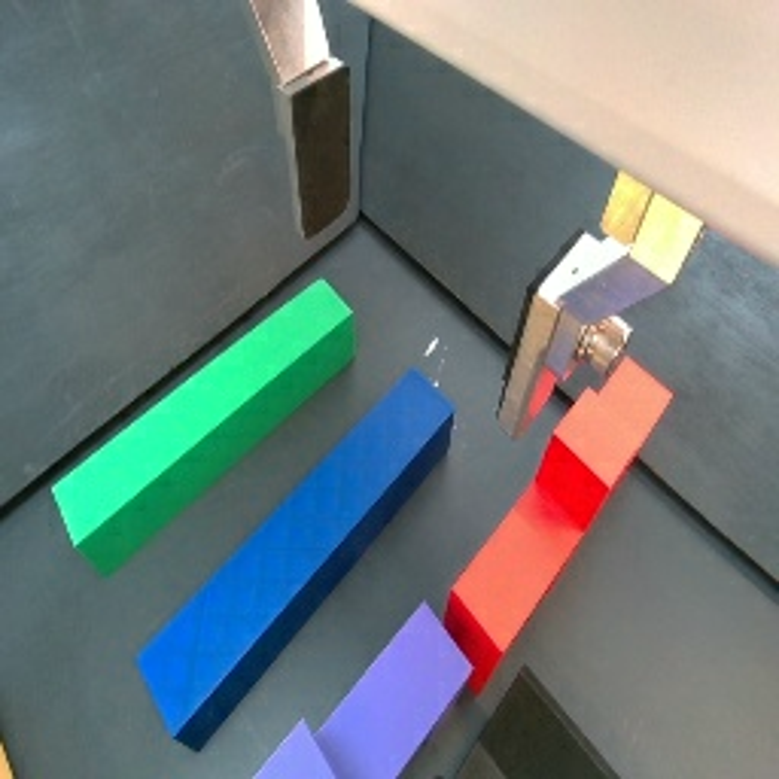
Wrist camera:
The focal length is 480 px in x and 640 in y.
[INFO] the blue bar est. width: 1.9 inches
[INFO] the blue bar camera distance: 10.1 inches
